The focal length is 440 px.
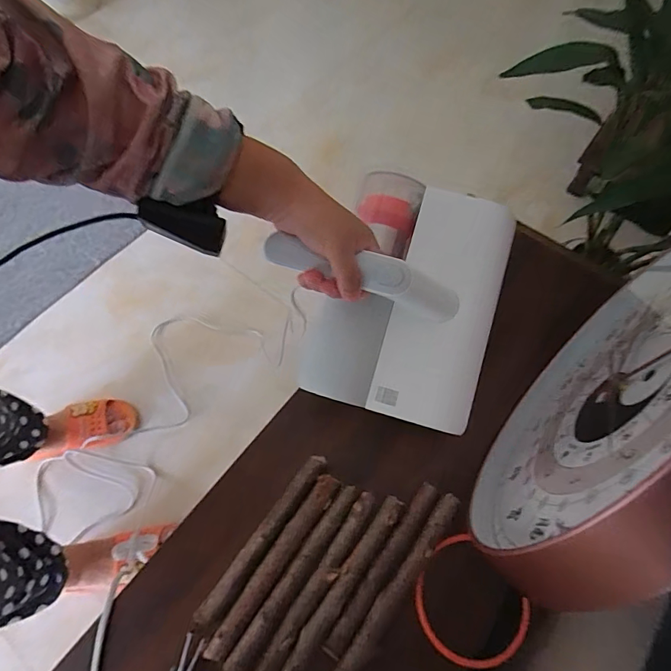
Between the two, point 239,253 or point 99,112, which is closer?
point 99,112

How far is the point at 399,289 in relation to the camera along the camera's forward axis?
0.379m

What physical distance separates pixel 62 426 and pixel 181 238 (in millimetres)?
766

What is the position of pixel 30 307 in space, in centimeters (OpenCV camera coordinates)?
(-78.5, -7.4, 117.3)

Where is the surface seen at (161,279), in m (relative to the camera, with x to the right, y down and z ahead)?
(-0.449, -0.146, 1.158)

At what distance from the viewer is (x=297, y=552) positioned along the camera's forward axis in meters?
0.442

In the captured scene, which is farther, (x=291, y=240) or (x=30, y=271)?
(x=30, y=271)

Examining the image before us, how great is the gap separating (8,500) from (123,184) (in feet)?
2.877

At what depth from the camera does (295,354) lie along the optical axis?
99.8 centimetres

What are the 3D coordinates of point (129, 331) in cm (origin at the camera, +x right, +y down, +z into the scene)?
(-51.3, -1.2, 112.7)

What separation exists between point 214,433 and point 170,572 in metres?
0.526

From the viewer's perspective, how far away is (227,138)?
1.131ft

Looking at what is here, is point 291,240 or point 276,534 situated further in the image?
point 276,534

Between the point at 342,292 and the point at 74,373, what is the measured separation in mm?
946

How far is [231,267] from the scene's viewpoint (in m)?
1.138

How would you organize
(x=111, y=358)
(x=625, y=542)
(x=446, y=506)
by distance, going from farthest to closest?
1. (x=111, y=358)
2. (x=446, y=506)
3. (x=625, y=542)

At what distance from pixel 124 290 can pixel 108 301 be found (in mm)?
48

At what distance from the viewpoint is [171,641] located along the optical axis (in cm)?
44.7

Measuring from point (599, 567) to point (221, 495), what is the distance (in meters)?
0.379

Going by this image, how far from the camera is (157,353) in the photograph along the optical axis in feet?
3.556

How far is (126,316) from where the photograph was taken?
3.754 feet

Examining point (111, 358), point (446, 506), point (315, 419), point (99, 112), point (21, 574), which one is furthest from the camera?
point (111, 358)

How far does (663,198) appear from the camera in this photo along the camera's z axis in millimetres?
440
